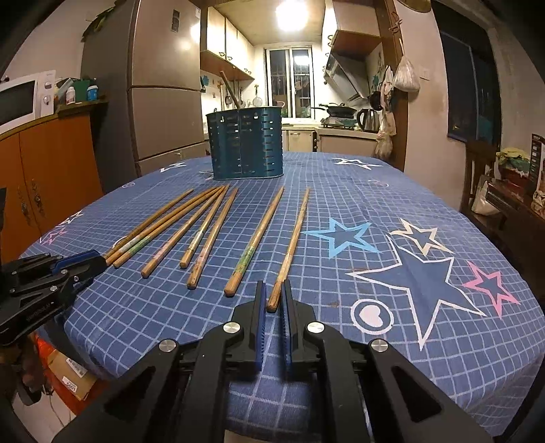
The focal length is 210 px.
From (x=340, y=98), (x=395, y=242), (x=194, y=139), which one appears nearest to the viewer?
(x=395, y=242)

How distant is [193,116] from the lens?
3.406 ft

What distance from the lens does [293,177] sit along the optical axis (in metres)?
0.394

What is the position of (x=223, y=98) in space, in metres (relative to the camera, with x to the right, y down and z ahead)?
(-0.708, -1.967, 2.591)

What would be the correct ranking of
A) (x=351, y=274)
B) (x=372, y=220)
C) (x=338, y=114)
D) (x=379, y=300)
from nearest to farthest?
(x=379, y=300)
(x=351, y=274)
(x=372, y=220)
(x=338, y=114)

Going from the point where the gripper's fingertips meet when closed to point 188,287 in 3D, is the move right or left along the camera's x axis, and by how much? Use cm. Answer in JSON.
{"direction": "left", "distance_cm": 6.0}

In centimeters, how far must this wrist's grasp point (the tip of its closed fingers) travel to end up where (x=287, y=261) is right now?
3.5

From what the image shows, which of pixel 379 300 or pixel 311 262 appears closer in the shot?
pixel 379 300

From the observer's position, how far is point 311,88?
9.242 feet

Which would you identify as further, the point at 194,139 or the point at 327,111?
the point at 327,111

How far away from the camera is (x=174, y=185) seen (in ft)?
1.325

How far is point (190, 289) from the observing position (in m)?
0.139

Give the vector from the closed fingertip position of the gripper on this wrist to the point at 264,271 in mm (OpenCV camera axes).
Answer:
(-6, -7, 26)

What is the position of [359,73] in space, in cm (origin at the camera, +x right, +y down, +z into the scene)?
(89.3, -161.5, 153.8)

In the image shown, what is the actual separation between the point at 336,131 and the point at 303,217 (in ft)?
4.692

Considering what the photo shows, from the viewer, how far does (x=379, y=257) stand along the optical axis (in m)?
0.160

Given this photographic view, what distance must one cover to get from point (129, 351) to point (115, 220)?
0.841 ft

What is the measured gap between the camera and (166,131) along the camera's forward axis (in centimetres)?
86.1

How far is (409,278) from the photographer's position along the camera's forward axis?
133mm

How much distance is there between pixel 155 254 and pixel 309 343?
6.61 inches

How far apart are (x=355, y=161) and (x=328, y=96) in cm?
293.5

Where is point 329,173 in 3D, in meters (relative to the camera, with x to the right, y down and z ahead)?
(0.121, -0.121, 0.415)

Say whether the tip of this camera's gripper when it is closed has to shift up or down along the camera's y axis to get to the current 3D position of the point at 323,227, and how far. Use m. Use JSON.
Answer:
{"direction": "up", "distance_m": 0.041}

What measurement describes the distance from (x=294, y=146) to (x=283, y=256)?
293.4cm

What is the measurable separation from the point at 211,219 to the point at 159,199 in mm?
163

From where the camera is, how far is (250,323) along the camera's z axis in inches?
3.38

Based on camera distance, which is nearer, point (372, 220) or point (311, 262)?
point (311, 262)
